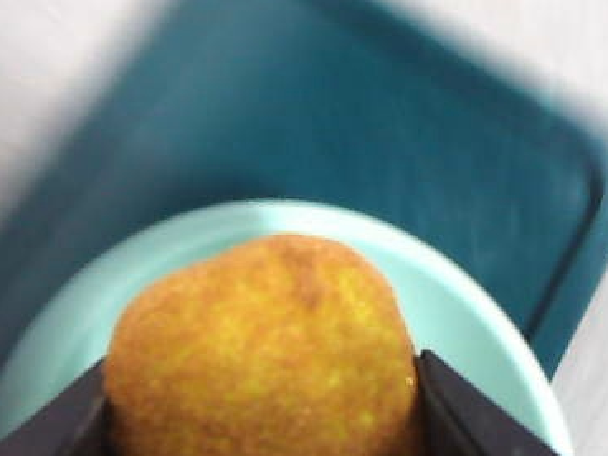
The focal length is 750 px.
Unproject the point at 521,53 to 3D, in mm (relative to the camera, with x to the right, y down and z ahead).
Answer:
(72, -58, 251)

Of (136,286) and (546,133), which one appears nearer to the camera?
(136,286)

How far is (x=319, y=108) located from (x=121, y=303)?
9.8 cm

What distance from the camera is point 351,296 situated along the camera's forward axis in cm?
10.4

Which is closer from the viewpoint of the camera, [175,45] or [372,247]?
[372,247]

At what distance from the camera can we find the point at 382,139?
0.235 meters

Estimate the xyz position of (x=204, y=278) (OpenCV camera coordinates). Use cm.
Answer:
(-1.4, 0.7, 10.8)

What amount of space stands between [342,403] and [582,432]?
0.149 metres

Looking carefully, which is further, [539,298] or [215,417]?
[539,298]

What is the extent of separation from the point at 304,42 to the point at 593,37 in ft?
0.324

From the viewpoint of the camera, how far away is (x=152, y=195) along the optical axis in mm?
224

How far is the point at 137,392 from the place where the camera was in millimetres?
100

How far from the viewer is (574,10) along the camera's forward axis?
258 millimetres

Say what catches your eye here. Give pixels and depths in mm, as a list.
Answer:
- brown fruit (263, 427): 96 mm

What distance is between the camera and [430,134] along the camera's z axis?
0.778 feet

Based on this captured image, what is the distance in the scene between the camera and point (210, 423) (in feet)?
0.316

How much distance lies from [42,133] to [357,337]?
0.522ft

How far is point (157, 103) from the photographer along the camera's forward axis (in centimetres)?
23.2
